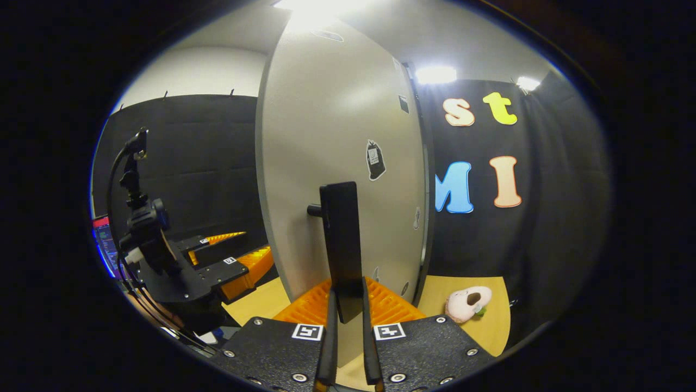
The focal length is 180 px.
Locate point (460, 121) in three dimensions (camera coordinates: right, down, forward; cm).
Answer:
(63.7, -51.2, 74.6)

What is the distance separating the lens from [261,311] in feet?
1.450

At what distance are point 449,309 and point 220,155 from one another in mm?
1238

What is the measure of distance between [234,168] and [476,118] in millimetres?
1387

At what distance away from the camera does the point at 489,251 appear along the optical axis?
662 millimetres

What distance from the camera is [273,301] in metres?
0.506

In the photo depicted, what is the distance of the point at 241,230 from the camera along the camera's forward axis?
0.790m

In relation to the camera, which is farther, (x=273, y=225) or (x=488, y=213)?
(x=488, y=213)

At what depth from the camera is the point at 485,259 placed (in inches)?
26.27

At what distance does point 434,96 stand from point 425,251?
3.428 ft

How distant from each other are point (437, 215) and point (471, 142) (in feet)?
1.610

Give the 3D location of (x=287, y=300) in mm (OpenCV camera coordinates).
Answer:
(-231, 430, 530)

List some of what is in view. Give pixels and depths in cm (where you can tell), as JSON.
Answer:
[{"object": "dark door handle", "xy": [341, 239]}, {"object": "pink plush toy", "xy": [467, 302], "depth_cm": 38.2}]

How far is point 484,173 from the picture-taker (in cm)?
68.5

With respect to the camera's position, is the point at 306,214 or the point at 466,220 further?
the point at 466,220

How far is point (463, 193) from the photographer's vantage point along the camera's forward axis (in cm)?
74.3

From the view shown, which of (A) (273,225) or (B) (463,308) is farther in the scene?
(B) (463,308)

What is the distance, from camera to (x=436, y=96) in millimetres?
802
